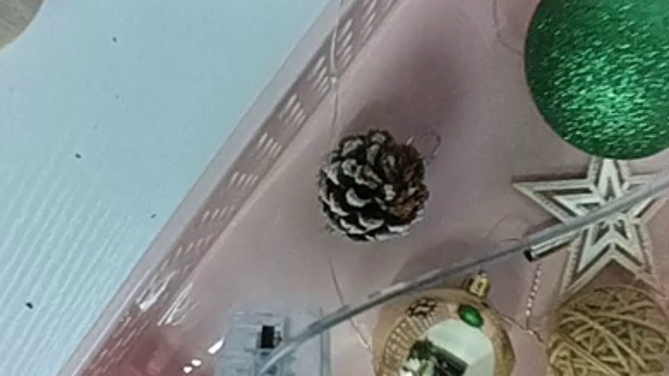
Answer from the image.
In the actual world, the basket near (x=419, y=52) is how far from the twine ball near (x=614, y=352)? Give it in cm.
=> The distance is about 14.8 cm.
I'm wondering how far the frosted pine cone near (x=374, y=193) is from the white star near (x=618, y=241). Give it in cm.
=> My estimate is 12.2 cm.
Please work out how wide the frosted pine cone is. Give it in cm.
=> It's about 4.0 cm across.
